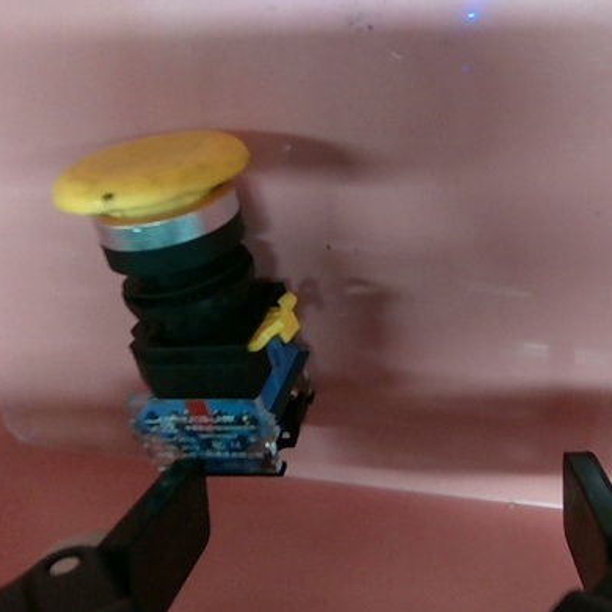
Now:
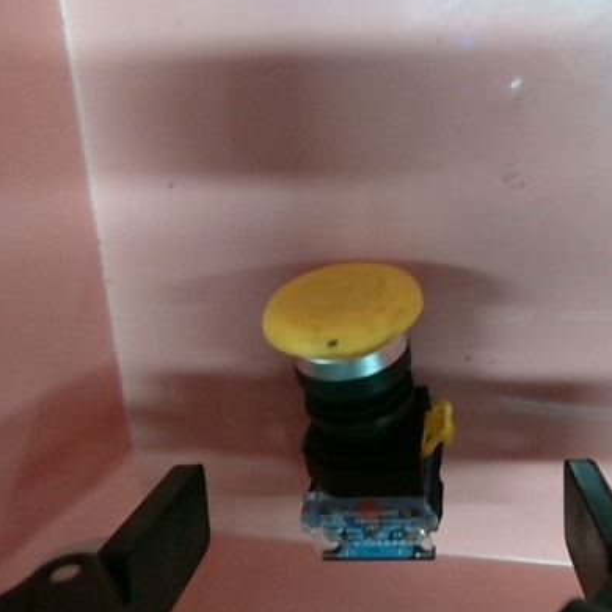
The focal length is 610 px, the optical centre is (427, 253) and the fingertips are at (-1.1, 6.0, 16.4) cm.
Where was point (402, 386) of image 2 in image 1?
[227, 268]
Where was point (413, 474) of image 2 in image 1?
[241, 371]
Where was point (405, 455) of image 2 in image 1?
[231, 348]
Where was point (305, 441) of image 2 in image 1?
[132, 336]
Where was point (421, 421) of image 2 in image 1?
[261, 314]
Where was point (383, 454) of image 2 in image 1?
[207, 346]
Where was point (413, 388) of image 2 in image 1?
[249, 275]
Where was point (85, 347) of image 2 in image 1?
out of view
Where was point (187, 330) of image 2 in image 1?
[23, 216]
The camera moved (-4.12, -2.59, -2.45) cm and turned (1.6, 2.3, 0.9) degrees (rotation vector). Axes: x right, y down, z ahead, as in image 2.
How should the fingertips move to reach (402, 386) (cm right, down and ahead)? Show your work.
In image 1: (227, 268)
Lens distortion: small
With the camera's turn undone = (227, 268) rotated by (-1.6, -2.3, -0.9) degrees = (200, 289)
Disparity in x = 200 - 402 = -202 px
Pixels from centre = 200 - 427 = -227 px
Depth = (focal length * move right - pixels from centre * move ahead) / disparity = (610 * (-4.12) - (-227) * (-2.45)) / (-202) = (-2513.2 - 556.15) / (-202) = -3069.35 / (-202) = 15.2 cm
Right of the camera = (x - centre x) * depth / focal length = (402 - 427) * 15.2 / 610 = -0.6 cm
Down from the camera = (y - centre y) * depth / focal length = (386 - 253) * 15.2 / 610 = 3.3 cm
Offset = (right, down, depth) - fingertips = (-0.6, 3.3, 15.2) - (-1.1, 6.0, 16.4) = (0.5, -2.7, -1.2) cm
Would closing now pinch that exact spot? no
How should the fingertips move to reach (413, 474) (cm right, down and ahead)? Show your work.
In image 1: (241, 371)
Lens distortion: small
With the camera's turn undone = (241, 371) rotated by (-1.6, -2.3, -0.9) degrees = (215, 394)
Disparity in x = 215 - 413 = -198 px
Pixels from centre = 215 - 427 = -212 px
Depth = (focal length * move right - pixels from centre * move ahead) / disparity = (610 * (-4.12) - (-212) * (-2.45)) / (-198) = (-2513.2 - 519.4) / (-198) = -3032.6 / (-198) = 15.3 cm
Right of the camera = (x - centre x) * depth / focal length = (413 - 427) * 15.3 / 610 = -0.4 cm
Down from the camera = (y - centre y) * depth / focal length = (474 - 253) * 15.3 / 610 = 5.5 cm
Offset = (right, down, depth) - fingertips = (-0.4, 5.5, 15.3) - (-1.1, 6.0, 16.4) = (0.7, -0.5, -1.1) cm
Would closing now pinch that exact spot? yes
